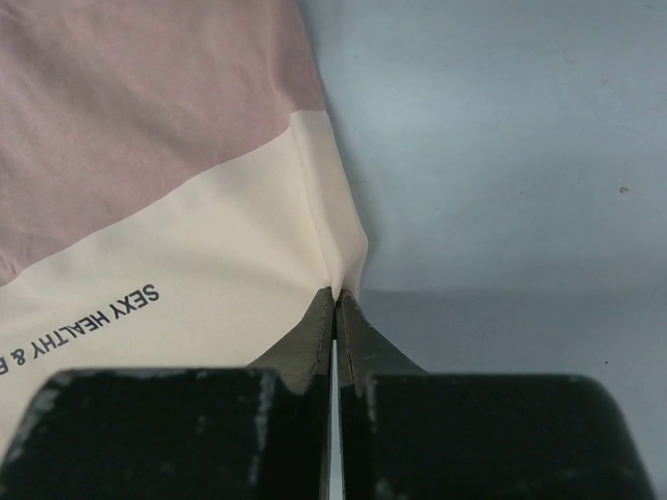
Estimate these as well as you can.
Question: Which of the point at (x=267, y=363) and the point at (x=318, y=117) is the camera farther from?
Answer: Of the pair the point at (x=267, y=363) and the point at (x=318, y=117), the one farther out is the point at (x=318, y=117).

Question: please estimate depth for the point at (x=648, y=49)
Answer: The range from the camera to the point at (x=648, y=49) is 13 centimeters.

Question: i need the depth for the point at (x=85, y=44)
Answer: From the viewpoint of this photo, the point at (x=85, y=44) is 16 centimeters away.

